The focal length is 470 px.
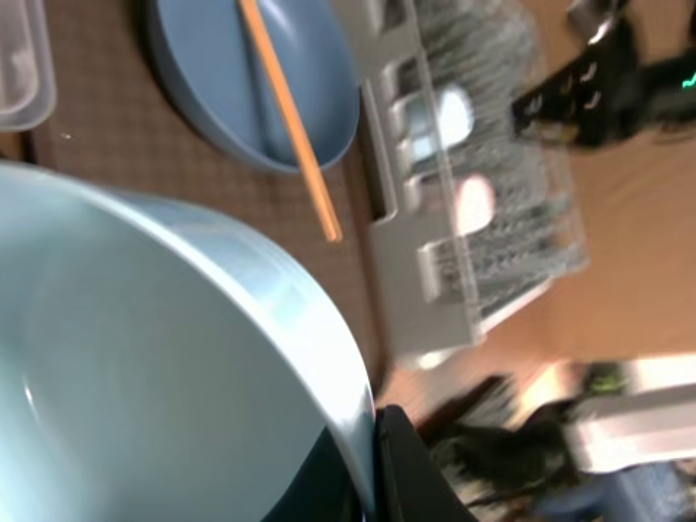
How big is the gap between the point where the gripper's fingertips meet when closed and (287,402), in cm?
3.7

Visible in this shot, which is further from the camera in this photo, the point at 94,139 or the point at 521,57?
the point at 521,57

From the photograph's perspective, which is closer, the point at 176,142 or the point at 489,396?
the point at 176,142

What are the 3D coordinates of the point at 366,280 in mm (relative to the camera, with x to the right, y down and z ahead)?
(19, 20, 492)

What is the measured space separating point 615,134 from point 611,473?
31.4cm

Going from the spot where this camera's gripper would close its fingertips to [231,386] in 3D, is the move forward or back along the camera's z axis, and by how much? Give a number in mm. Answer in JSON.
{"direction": "forward", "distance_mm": 39}

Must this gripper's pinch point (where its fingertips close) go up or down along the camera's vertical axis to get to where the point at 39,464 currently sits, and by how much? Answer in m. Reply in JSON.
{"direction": "down", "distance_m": 0.023}

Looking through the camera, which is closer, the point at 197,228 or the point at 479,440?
the point at 197,228

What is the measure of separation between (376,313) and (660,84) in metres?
0.317

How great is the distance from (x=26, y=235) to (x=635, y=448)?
49.2cm

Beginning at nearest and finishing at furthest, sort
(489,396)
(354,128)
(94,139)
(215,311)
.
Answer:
(215,311) → (94,139) → (354,128) → (489,396)

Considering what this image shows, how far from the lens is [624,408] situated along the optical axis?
43.2cm

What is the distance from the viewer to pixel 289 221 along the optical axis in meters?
0.422

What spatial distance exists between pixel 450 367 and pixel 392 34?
402 mm

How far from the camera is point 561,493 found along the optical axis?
46.4 centimetres

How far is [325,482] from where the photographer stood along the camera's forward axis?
0.066 metres

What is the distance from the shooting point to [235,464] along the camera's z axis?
13.7 cm

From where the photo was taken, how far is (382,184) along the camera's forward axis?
50.1cm

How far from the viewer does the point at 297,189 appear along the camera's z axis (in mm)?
437

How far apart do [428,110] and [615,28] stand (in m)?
0.171

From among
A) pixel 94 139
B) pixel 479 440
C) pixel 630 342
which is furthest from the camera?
pixel 630 342

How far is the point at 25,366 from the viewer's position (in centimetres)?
13.3

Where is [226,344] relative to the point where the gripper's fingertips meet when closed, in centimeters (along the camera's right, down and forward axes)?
(-3.6, -1.1, 3.7)

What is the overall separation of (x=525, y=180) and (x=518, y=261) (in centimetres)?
19.2

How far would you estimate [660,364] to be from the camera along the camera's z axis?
1.038m

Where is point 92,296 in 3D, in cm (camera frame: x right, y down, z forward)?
(-6.9, 1.0, 12.9)

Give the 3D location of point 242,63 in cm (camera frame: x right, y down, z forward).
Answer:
(-9.0, -16.9, 40.5)
